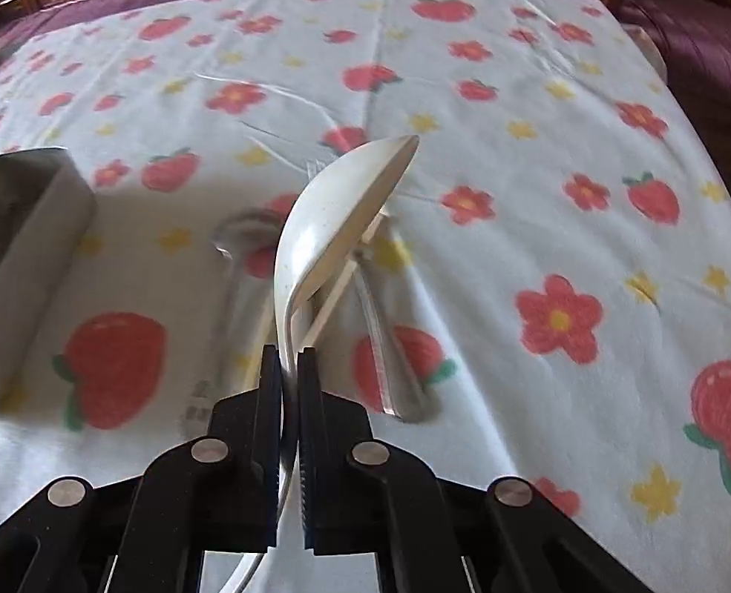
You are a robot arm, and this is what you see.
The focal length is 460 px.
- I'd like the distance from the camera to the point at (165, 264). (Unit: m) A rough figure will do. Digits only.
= 0.28
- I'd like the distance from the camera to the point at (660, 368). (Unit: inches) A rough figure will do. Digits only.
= 9
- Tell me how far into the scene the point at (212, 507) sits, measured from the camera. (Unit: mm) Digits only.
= 69
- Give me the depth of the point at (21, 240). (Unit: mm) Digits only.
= 232
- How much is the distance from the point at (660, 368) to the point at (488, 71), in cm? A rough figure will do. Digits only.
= 31
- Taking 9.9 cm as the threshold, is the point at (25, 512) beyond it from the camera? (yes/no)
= No
